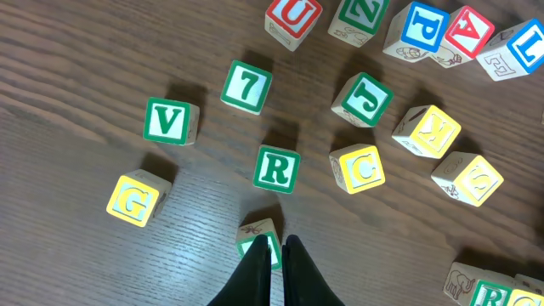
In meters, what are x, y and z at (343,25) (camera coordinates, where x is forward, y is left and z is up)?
(0.200, -0.051, 0.093)

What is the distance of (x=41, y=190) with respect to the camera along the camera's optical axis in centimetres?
22.1

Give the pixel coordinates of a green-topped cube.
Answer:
(273,240)

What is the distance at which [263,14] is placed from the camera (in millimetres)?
219

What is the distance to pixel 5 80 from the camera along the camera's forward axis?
21.2 cm

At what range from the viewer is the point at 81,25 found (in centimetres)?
21.2

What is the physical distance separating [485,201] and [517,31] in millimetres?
139

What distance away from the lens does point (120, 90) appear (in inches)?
8.56

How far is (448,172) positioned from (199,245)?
0.212 meters

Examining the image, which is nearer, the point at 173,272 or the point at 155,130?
the point at 155,130

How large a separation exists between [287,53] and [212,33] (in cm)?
6.1

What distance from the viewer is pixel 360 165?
0.202m

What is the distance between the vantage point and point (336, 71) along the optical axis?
22.5 cm

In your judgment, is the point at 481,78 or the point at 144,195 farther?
the point at 481,78

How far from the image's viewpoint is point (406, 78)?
9.01 inches

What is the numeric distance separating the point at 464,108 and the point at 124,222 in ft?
0.990

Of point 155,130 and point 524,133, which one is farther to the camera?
point 524,133

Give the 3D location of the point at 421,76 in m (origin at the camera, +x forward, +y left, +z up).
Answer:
(0.229, -0.123, 0.064)
